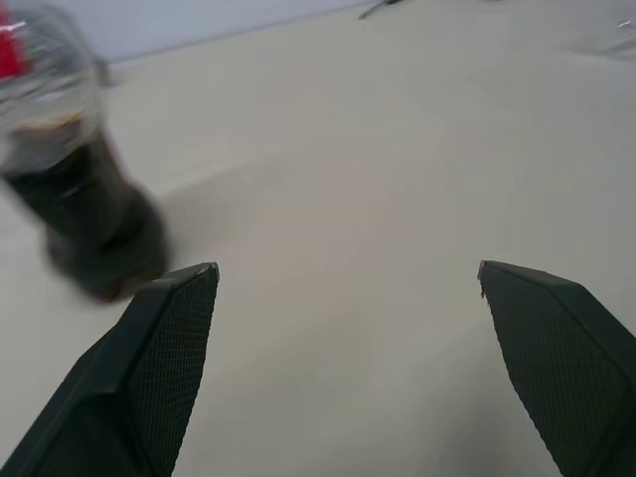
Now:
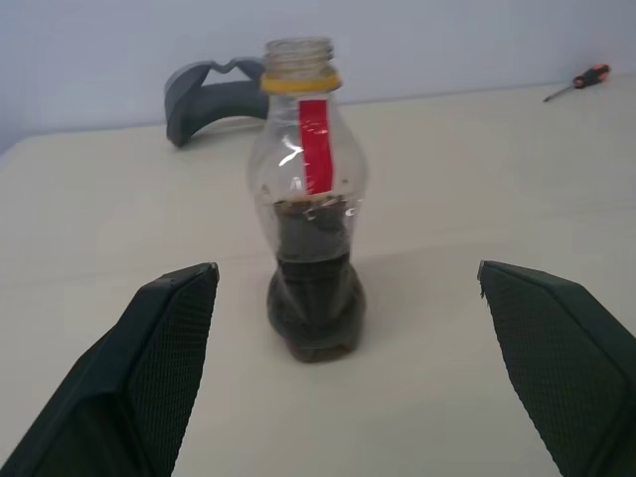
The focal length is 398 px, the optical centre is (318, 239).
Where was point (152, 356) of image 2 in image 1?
on the gripper
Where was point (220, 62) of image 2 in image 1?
out of view
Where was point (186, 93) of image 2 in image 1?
out of view
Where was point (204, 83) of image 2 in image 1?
out of view
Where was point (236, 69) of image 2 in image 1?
out of view
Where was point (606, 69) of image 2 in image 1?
out of view
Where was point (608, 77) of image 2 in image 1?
out of view
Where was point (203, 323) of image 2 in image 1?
on the gripper
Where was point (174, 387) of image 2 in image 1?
on the gripper
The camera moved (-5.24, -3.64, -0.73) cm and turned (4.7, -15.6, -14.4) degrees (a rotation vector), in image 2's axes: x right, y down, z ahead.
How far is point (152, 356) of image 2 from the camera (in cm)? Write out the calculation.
Same point in image 1: it moves with the camera, so can't triangulate
Depth by eye ≈ 6.4 cm
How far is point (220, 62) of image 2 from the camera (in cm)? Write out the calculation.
Same point in image 1: out of view, so can't triangulate
Depth by eye ≈ 57.0 cm
